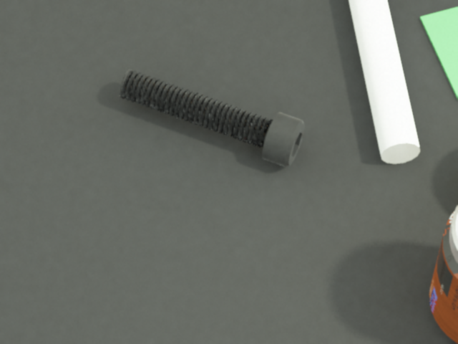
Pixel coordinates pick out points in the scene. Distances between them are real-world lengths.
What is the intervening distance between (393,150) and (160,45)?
0.174 m

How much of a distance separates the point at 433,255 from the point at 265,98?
152 mm

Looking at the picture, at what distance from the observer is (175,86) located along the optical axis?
3.369ft

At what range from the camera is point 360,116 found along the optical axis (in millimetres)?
1015

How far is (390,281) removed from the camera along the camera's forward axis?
3.135 ft

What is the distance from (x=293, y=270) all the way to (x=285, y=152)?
2.88 inches

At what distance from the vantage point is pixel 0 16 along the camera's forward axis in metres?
1.055

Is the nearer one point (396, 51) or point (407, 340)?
point (407, 340)

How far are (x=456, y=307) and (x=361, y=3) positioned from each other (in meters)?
0.233

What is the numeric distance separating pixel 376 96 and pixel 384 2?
73 mm

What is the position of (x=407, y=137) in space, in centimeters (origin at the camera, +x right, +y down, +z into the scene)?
(11.0, -2.1, 97.8)

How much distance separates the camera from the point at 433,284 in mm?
925

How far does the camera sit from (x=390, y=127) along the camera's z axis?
982 mm

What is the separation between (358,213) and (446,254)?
0.109 meters

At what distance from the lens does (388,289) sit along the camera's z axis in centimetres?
95.3

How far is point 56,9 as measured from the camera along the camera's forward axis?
1058mm

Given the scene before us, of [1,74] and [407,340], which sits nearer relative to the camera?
[407,340]

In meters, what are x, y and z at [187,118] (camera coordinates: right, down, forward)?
(-0.026, -0.034, 0.999)

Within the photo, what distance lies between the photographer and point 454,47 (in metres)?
1.039

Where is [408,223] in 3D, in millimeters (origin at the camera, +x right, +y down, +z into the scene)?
(111, 32, 975)
